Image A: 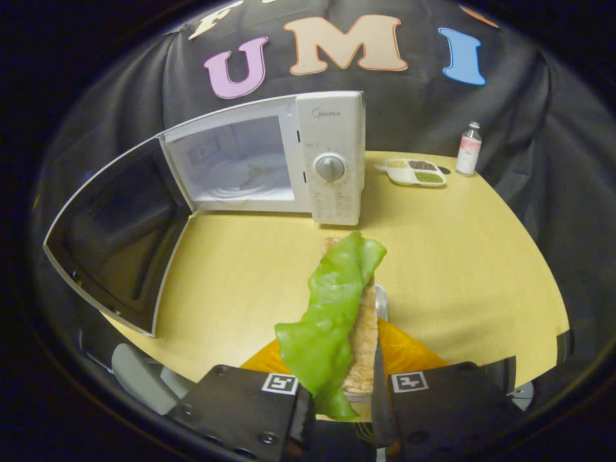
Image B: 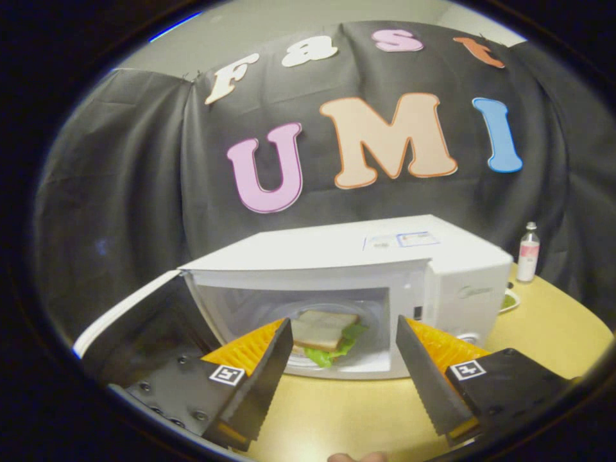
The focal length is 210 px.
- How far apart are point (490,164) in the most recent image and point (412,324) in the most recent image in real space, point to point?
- 652 millimeters
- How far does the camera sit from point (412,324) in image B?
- 115 millimeters
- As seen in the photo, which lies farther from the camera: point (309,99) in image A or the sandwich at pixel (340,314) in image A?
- point (309,99) in image A
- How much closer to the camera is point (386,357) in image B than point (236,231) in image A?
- 158 millimeters
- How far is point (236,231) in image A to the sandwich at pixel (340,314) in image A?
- 381 millimeters
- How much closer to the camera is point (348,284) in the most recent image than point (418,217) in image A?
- 149 millimeters
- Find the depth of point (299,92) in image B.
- 556 millimeters
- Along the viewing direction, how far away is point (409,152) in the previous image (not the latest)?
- 622 millimeters
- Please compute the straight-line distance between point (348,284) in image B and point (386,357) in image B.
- 202 millimeters
